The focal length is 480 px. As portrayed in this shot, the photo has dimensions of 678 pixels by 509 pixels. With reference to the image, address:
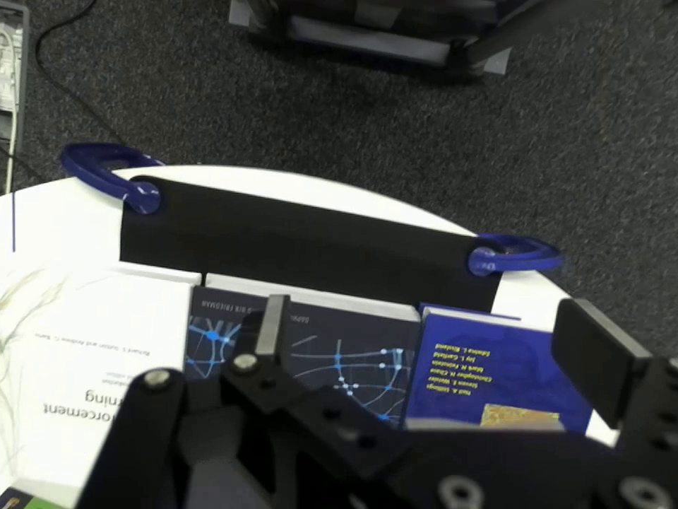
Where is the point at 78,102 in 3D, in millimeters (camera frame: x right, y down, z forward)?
(-625, -364, 1144)

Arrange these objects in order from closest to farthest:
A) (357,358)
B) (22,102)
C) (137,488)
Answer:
(137,488) → (357,358) → (22,102)

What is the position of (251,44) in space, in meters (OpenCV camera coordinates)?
(-0.205, -0.491, 1.126)

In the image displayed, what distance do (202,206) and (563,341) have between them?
378mm

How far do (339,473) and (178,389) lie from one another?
4.2cm

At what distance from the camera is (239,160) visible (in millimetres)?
1181

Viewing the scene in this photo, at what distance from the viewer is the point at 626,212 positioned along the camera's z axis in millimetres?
1254

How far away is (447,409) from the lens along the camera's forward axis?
46.0 cm

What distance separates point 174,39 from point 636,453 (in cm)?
124.5

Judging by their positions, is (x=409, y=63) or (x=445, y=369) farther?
(x=409, y=63)

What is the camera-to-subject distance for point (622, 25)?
115.0cm

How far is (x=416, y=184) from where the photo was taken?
1.213 metres

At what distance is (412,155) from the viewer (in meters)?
1.198

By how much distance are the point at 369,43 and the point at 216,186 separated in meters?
0.756

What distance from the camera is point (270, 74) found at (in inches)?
44.95

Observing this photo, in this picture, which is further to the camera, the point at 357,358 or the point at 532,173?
the point at 532,173

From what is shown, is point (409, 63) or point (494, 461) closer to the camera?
point (494, 461)

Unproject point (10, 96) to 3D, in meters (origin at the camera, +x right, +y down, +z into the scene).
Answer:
(-0.820, -0.394, 1.182)

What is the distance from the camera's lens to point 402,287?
48.4 centimetres

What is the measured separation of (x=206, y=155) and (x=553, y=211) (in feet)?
2.895

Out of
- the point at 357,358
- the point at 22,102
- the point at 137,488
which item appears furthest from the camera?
the point at 22,102

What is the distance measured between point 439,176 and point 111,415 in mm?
947

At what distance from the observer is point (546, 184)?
1229 mm
